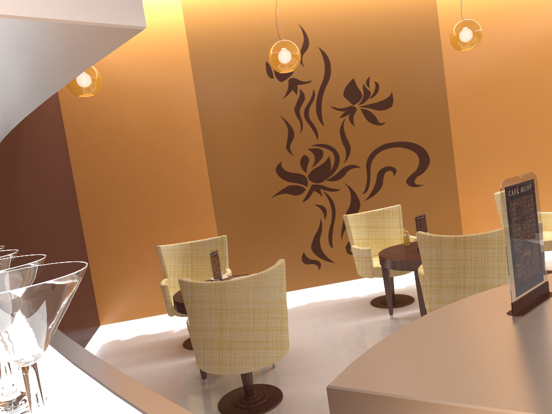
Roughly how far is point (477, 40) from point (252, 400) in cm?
379

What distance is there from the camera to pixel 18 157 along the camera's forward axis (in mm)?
3814

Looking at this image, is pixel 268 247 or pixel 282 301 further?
pixel 268 247

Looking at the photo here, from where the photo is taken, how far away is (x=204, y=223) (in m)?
5.70

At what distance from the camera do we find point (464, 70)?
6030 millimetres

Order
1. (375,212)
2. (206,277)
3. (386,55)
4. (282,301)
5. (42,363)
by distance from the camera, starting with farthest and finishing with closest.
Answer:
(386,55) → (375,212) → (206,277) → (282,301) → (42,363)

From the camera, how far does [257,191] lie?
577cm

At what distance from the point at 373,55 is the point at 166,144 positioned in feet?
8.96

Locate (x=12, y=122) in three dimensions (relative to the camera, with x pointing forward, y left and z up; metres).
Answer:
(0.85, 0.47, 0.15)

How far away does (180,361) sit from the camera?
4.40m

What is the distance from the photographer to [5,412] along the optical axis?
560mm

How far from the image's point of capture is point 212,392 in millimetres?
3696

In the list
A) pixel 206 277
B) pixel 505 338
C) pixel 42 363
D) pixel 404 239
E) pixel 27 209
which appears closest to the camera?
pixel 42 363

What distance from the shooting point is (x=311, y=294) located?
5989 millimetres

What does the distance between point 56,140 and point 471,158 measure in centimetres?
494

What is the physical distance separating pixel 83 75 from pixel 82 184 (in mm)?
1772

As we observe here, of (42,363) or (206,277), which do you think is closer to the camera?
(42,363)

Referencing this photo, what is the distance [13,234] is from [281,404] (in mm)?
2238

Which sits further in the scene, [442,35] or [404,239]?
[442,35]

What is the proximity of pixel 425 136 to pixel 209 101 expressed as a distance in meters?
2.71

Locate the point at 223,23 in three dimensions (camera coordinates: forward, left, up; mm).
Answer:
(5586, 608, 2138)

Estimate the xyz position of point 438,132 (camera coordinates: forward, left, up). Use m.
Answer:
(6.03, -2.05, 0.94)

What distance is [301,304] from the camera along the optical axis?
5.64 m
